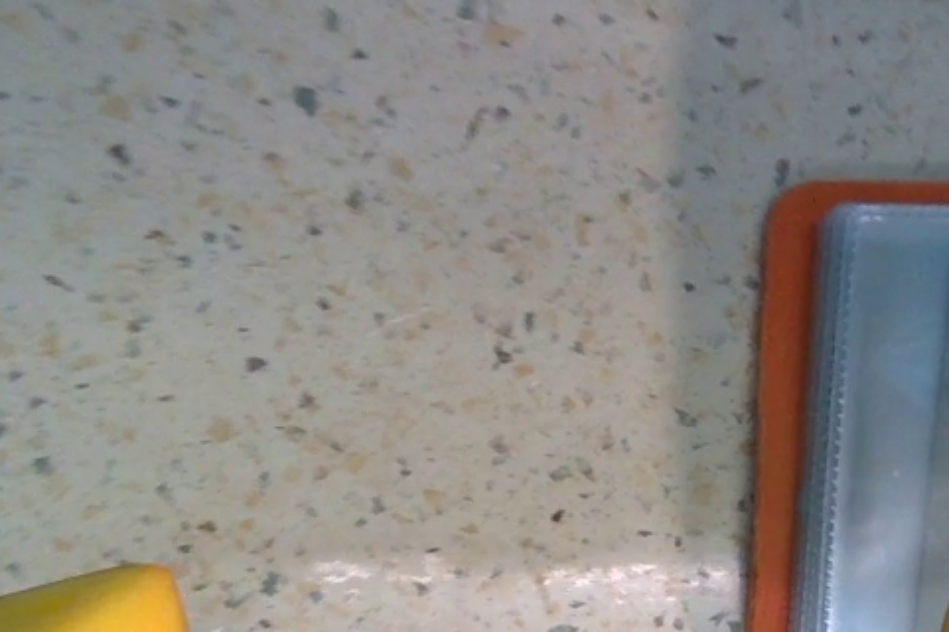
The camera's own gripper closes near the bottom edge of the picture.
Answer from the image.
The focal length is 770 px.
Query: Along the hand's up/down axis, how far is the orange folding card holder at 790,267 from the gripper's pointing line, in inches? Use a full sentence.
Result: On the wrist cam picture, the orange folding card holder at 790,267 is away from where the fingers aim, vertically, by 1.0 in up.
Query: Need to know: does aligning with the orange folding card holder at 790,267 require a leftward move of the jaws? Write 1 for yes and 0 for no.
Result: 0
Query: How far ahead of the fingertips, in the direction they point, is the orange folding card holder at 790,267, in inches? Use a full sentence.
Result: The gripper's remaining advance to be level with the orange folding card holder at 790,267 is 1.8 in.
